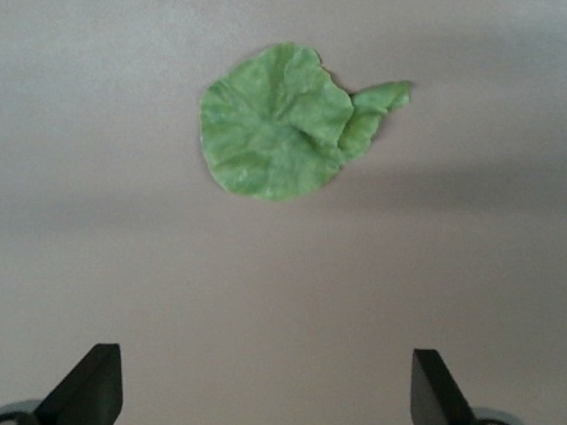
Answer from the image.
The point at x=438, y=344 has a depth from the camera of 404 millimeters.
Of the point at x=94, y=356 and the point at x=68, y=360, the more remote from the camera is the point at x=68, y=360.
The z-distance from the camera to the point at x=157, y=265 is 403 millimeters.
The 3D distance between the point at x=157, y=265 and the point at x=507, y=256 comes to 275 millimeters.
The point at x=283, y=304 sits 404 millimeters from the camera.
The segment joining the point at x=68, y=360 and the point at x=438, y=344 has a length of 316 millimeters.
